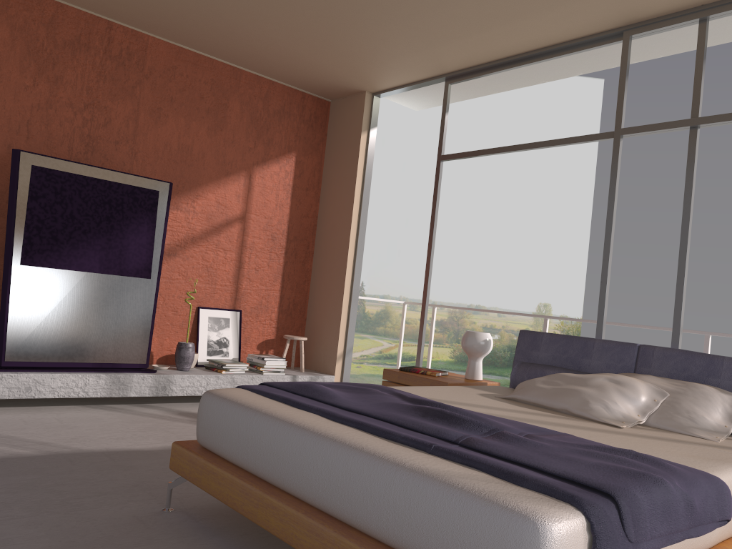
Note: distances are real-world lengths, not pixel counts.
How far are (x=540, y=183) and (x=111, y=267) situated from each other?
20.8m

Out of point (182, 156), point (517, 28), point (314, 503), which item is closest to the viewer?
point (314, 503)

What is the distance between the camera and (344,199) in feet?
21.3

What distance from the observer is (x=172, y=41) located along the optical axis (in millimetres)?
5657

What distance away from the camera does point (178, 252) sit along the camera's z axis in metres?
5.78

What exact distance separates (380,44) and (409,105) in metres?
1.54

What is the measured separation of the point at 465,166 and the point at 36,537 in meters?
22.3

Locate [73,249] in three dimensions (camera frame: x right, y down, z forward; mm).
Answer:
(-2202, -191, 4780)

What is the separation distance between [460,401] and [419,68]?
11.3 ft

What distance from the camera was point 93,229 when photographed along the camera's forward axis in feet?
16.0

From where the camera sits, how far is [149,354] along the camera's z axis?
518 centimetres

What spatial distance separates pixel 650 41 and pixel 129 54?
4193 mm

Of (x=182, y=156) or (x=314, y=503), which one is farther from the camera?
(x=182, y=156)

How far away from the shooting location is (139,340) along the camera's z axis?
5.09m

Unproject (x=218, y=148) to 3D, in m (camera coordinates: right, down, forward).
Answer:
(-1.40, -1.20, 6.01)

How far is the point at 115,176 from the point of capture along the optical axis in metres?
5.01

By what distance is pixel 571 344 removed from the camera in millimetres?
4050

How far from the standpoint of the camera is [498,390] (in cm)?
396

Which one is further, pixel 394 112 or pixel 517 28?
pixel 394 112

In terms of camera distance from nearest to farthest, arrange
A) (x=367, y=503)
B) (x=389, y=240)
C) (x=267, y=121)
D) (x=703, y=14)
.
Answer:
(x=367, y=503)
(x=703, y=14)
(x=267, y=121)
(x=389, y=240)

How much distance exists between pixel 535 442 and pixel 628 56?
3.33 meters

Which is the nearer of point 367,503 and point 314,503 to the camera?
point 367,503

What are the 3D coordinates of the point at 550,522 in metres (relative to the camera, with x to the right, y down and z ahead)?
(0.45, 0.60, 1.54)
